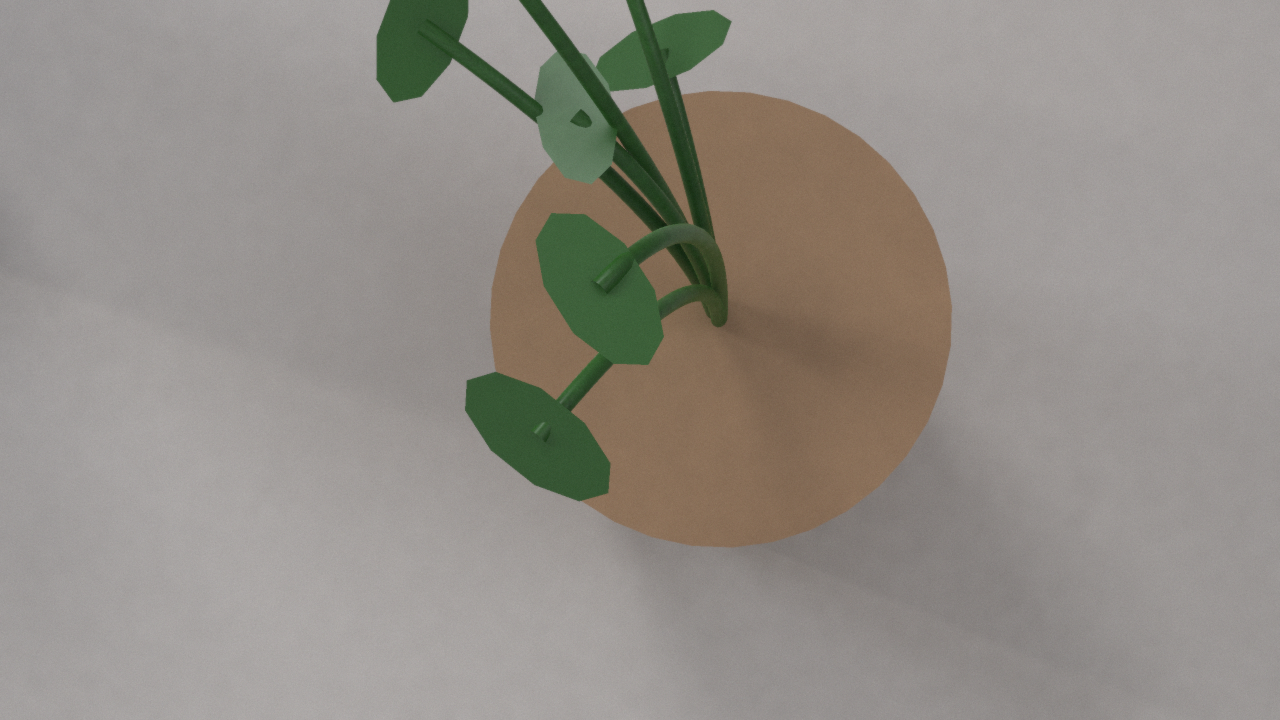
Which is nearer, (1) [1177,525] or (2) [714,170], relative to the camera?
(2) [714,170]

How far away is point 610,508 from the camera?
0.851 meters

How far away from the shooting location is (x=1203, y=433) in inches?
37.81

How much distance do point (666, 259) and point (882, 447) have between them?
7.4 cm

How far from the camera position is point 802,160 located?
863 millimetres

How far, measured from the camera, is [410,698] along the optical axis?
3.121 ft

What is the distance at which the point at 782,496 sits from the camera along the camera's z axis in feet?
2.791

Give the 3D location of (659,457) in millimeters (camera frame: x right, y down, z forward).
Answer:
(5, 25, 852)

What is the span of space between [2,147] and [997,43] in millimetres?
294

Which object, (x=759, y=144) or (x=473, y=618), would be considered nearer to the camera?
(x=759, y=144)

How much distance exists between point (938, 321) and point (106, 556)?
0.855 feet

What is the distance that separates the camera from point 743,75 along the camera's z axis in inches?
38.44

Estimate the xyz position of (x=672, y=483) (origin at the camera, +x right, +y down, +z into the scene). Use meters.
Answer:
(0.008, 0.032, 0.851)

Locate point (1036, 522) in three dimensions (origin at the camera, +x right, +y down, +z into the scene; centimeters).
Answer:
(11.4, 4.7, 95.7)

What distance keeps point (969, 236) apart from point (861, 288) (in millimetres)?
119

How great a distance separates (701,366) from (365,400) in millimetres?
144

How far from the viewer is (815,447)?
853 mm

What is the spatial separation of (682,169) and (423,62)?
0.074 metres

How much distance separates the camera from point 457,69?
0.977 metres

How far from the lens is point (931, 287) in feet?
2.815

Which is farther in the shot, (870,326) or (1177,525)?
(1177,525)
